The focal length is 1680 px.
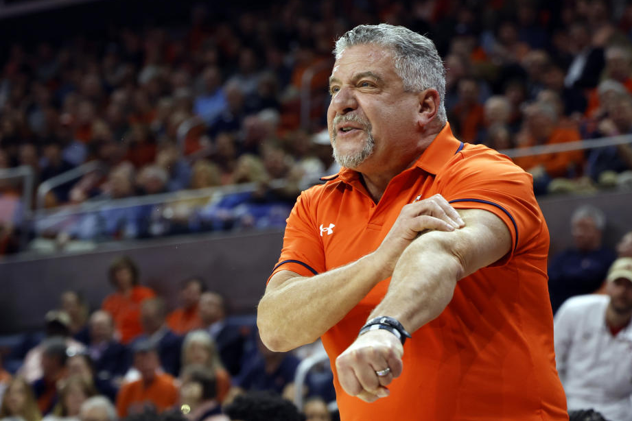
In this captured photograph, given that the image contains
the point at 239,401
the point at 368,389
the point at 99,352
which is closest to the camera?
the point at 368,389

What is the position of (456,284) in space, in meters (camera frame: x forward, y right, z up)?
(4.09, 0.34, -0.18)

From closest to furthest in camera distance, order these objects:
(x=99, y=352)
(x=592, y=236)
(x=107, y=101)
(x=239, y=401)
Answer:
(x=239, y=401) → (x=592, y=236) → (x=99, y=352) → (x=107, y=101)

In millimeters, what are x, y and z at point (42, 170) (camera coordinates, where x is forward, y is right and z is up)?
(22615, -3677, 539)

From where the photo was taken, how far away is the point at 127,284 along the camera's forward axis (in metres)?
17.7

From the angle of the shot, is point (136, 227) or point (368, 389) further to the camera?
point (136, 227)

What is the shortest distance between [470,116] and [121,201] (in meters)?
4.41

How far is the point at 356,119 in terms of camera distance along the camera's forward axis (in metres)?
4.70

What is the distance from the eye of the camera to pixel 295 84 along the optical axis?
22657 millimetres

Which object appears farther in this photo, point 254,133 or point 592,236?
point 254,133

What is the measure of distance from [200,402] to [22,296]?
860 cm

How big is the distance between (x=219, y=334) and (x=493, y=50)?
6516 mm

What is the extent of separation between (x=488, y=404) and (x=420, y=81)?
1.12m

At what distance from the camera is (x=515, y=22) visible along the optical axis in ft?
67.3

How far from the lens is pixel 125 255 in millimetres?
18769

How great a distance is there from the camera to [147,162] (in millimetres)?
22191

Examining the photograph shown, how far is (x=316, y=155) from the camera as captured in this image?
668 inches

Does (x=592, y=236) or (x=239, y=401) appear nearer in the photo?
(x=239, y=401)

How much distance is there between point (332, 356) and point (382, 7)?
1984 cm

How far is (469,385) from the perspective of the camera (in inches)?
158

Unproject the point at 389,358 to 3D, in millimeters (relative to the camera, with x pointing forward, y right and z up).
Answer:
(3166, 138, -278)

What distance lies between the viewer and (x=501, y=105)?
53.3 feet

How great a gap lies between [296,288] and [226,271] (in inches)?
524
